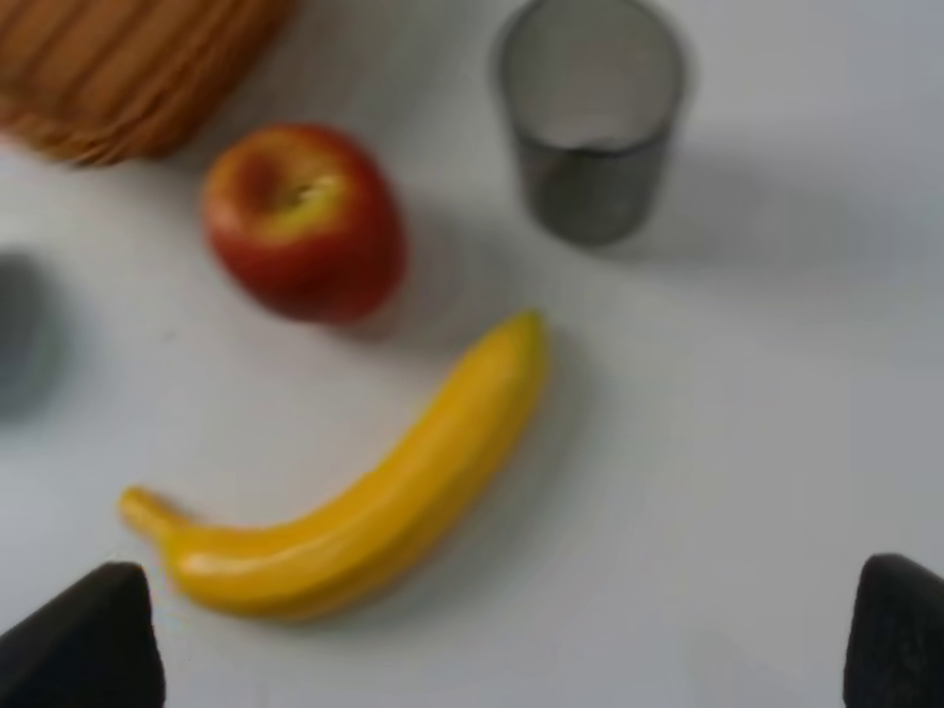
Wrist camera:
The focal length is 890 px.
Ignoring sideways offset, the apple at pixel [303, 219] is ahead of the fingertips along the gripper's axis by 23 cm.
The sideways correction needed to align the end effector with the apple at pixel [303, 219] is 7 cm left.
